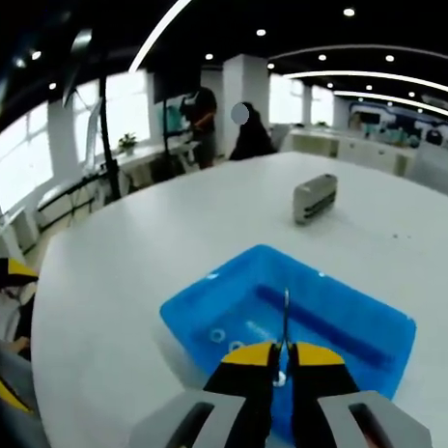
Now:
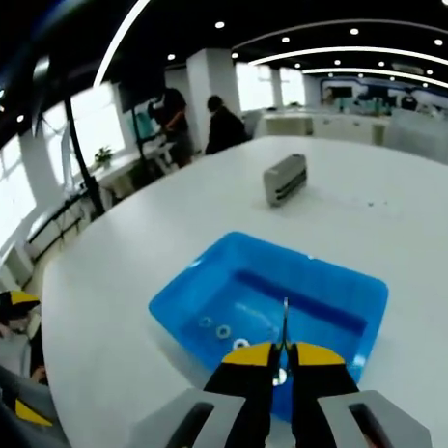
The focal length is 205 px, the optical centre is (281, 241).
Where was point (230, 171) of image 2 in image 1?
[255, 180]
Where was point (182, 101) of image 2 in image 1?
[213, 103]
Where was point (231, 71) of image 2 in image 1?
[265, 81]
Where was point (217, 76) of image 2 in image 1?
[251, 84]
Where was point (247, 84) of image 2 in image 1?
[279, 97]
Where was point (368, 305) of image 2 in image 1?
[395, 342]
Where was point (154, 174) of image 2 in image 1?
[174, 170]
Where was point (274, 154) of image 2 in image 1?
[300, 170]
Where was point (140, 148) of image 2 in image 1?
[165, 141]
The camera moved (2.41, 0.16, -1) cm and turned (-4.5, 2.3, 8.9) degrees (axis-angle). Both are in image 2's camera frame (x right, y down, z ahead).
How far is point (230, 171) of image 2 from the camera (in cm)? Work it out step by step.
Same point in image 1: (255, 180)
Lens distortion: too large to triangulate
Depth ≈ 56.4 cm
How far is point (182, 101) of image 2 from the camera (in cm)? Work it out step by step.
Same point in image 1: (213, 103)
Lens distortion: too large to triangulate
Depth ≈ 171.3 cm
